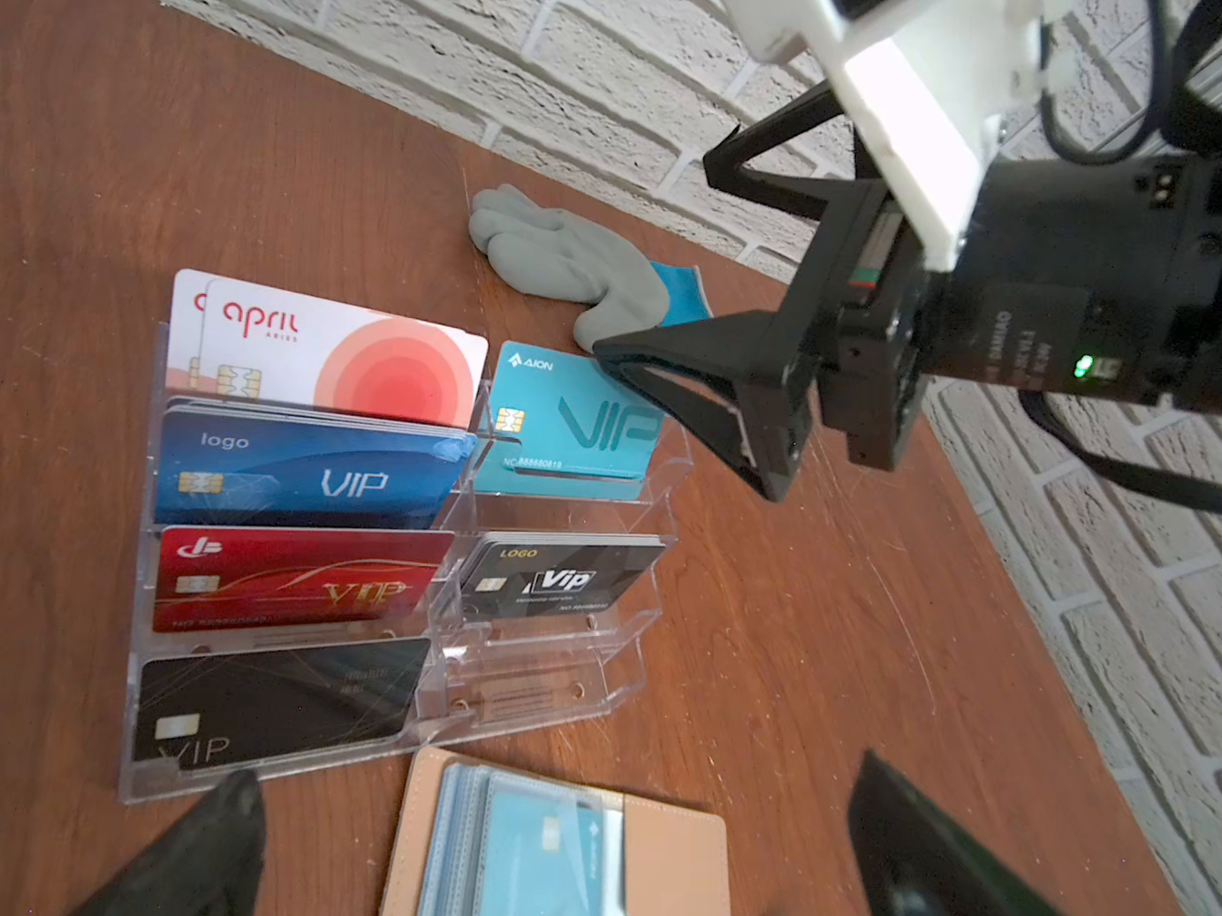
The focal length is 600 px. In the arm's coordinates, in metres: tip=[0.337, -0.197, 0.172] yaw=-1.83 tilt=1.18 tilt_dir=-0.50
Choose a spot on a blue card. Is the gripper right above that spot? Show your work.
Blue card: pixel (267, 469)
Spot straight below the gripper: (319, 876)
Offset right in the image ~ -0.055 m
Offset up in the image ~ 0.090 m
Image right, in the arm's axes = (cos(yaw), sin(yaw)) = (cos(-1.83), sin(-1.83)) = (-0.256, -0.967)
Image up, in the arm's axes = (-sin(yaw), cos(yaw)) = (0.967, -0.256)
Move = offset right * image right + offset up * image up = -0.055 * (-0.256, -0.967) + 0.090 * (0.967, -0.256) = (0.101, 0.030) m
Goal = tip + move = (0.337, -0.197) + (0.101, 0.030) = (0.438, -0.167) m
Length of the move = sqrt(0.101**2 + 0.030**2) = 0.105 m
Lined up (within 0.02 m)? 0.105 >= 0.02, so no
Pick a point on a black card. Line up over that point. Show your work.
Black card: pixel (249, 705)
Spot straight below the gripper: (319, 876)
Offset right in the image ~ -0.040 m
Offset up in the image ~ 0.040 m
Image right, in the arm's axes = (cos(yaw), sin(yaw)) = (cos(-1.83), sin(-1.83)) = (-0.256, -0.967)
Image up, in the arm's axes = (-sin(yaw), cos(yaw)) = (0.967, -0.256)
Move = offset right * image right + offset up * image up = -0.040 * (-0.256, -0.967) + 0.040 * (0.967, -0.256) = (0.049, 0.028) m
Goal = tip + move = (0.337, -0.197) + (0.049, 0.028) = (0.386, -0.169) m
Length of the move = sqrt(0.049**2 + 0.028**2) = 0.056 m
Lined up already (within 0.02 m)? 0.056 >= 0.02, so no
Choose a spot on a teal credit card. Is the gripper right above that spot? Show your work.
Teal credit card: pixel (573, 425)
Spot straight below the gripper: (319, 876)
Offset right in the image ~ 0.046 m
Offset up in the image ~ 0.138 m
Image right, in the arm's axes = (cos(yaw), sin(yaw)) = (cos(-1.83), sin(-1.83)) = (-0.256, -0.967)
Image up, in the arm's axes = (-sin(yaw), cos(yaw)) = (0.967, -0.256)
Move = offset right * image right + offset up * image up = 0.046 * (-0.256, -0.967) + 0.138 * (0.967, -0.256) = (0.122, -0.080) m
Goal = tip + move = (0.337, -0.197) + (0.122, -0.080) = (0.459, -0.277) m
Length of the move = sqrt(0.122**2 + (-0.080)**2) = 0.146 m
Lined up (within 0.02 m)? 0.146 >= 0.02, so no
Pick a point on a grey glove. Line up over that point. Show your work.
Grey glove: pixel (555, 256)
Spot straight below the gripper: (319, 876)
Offset right in the image ~ 0.077 m
Offset up in the image ~ 0.346 m
Image right, in the arm's axes = (cos(yaw), sin(yaw)) = (cos(-1.83), sin(-1.83)) = (-0.256, -0.967)
Image up, in the arm's axes = (-sin(yaw), cos(yaw)) = (0.967, -0.256)
Move = offset right * image right + offset up * image up = 0.077 * (-0.256, -0.967) + 0.346 * (0.967, -0.256) = (0.315, -0.163) m
Goal = tip + move = (0.337, -0.197) + (0.315, -0.163) = (0.652, -0.360) m
Length of the move = sqrt(0.315**2 + (-0.163)**2) = 0.355 m
Lined up already (within 0.02 m)? 0.355 >= 0.02, so no
